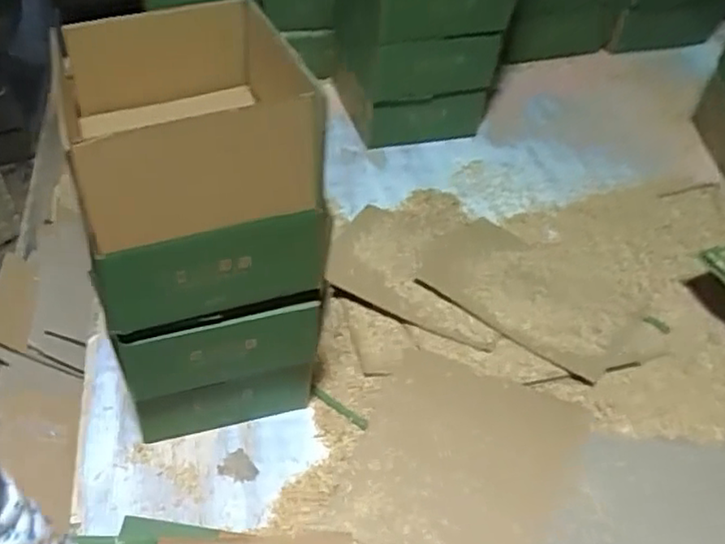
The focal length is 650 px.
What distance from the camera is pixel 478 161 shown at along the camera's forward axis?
108.8cm

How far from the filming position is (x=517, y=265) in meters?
0.890

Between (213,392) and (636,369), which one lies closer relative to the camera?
(213,392)

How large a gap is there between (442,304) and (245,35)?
1.241 feet

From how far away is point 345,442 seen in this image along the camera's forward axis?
690 millimetres

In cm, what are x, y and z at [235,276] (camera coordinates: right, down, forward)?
(-11.0, 0.4, 54.5)

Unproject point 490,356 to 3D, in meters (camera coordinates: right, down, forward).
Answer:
(0.133, 0.099, 0.772)

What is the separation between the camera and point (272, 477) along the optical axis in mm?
653

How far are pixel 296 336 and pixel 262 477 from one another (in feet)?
0.518

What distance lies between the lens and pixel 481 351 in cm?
77.7

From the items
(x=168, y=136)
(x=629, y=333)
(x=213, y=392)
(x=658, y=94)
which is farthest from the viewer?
(x=658, y=94)

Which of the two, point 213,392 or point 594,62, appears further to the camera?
point 594,62

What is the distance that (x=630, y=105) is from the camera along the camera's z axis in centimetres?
124.6

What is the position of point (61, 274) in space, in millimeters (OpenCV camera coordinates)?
(-432, 2, 866)

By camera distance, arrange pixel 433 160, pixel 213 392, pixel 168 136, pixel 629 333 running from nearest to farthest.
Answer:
pixel 168 136 → pixel 213 392 → pixel 629 333 → pixel 433 160

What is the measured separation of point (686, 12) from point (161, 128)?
3.666ft

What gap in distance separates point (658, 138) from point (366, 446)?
776 mm

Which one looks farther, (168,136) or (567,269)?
(567,269)

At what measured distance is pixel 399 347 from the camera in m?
0.768

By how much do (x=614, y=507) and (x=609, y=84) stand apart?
0.855 m

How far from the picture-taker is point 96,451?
643 millimetres

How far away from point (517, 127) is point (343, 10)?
0.332 metres

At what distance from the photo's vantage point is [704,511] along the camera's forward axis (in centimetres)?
67.0
